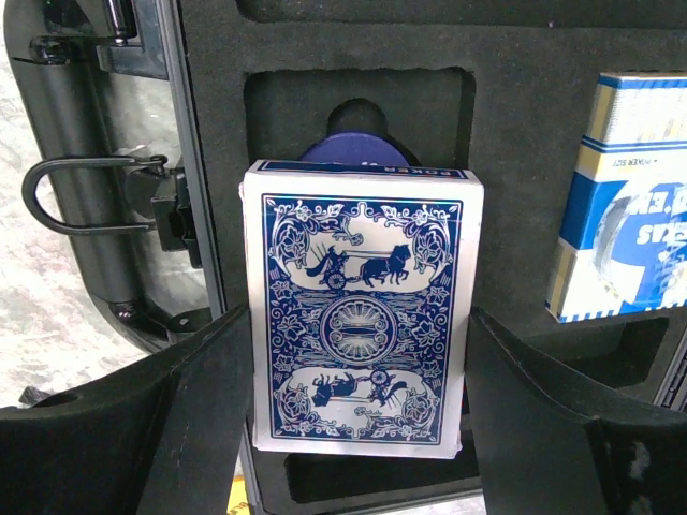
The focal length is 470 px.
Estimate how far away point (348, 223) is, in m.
0.13
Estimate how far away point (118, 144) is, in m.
0.17
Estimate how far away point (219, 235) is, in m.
0.14
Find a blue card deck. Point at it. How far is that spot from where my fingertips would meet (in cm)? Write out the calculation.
Where the fingertips would meet: at (359, 314), depth: about 14.9 cm
Blue card deck: at (364, 231), depth: about 12.6 cm
Ahead = object depth - fingertip depth = 12.6 - 14.9 = -2.3 cm
Right of the fingertips: about 0.2 cm
Down from the fingertips: about -2.5 cm
Distance = sqrt(ahead^2 + right^2 + down^2) = sqrt((-2.3)^2 + 0.2^2 + (-2.5)^2) = 3.4 cm
